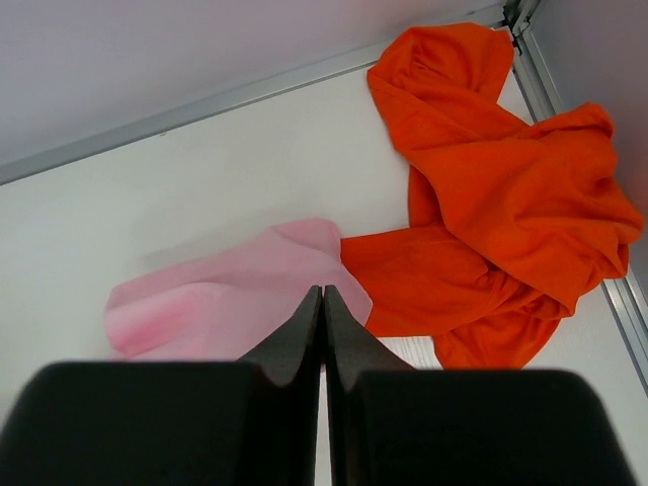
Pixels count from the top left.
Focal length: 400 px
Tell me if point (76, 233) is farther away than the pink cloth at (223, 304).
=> yep
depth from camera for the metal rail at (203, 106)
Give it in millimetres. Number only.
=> 475
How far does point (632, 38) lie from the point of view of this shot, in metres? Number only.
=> 0.349
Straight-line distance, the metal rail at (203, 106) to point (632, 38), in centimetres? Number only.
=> 44.0
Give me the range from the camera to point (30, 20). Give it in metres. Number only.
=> 0.325
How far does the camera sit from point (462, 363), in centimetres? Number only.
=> 38.5
